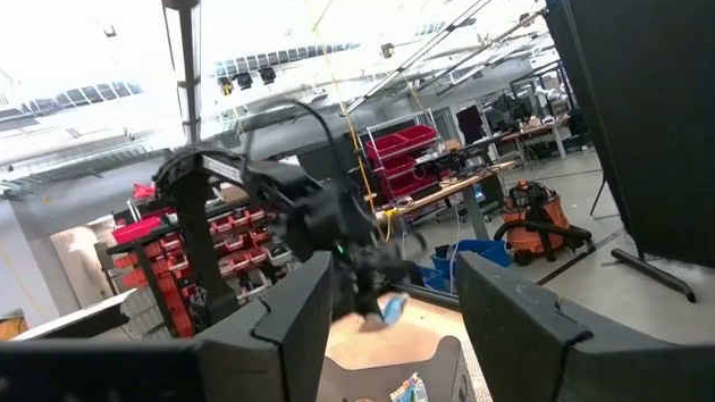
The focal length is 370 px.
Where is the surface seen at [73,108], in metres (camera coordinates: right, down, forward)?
(-3.126, -1.016, 4.025)

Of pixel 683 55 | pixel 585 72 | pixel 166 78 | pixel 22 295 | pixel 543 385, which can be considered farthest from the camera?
pixel 22 295

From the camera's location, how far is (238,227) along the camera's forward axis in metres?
2.301

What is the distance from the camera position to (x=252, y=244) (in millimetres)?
2354

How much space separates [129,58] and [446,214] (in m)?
4.122

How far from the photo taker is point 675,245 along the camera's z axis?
80.41 inches

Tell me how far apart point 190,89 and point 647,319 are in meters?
4.110

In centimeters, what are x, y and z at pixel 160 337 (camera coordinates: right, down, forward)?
(-130.7, 90.8, 242.2)

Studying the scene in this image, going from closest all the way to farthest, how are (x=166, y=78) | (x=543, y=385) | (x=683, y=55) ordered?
(x=543, y=385) → (x=683, y=55) → (x=166, y=78)

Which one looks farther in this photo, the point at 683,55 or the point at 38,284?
the point at 38,284

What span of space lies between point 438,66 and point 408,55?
52.7 centimetres

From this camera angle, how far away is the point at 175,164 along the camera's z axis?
598 millimetres

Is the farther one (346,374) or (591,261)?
(591,261)

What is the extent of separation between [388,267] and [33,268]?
6.072 metres

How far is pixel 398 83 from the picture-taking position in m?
5.737

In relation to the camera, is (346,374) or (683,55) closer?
(346,374)

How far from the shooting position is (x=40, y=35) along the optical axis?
3183mm

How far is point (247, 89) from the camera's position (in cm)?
485.6

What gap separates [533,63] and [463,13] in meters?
1.619

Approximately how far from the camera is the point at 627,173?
212.4 cm

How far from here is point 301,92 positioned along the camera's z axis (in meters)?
5.344

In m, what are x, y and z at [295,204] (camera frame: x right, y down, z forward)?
(-0.080, 0.005, 0.476)

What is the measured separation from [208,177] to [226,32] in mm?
3867
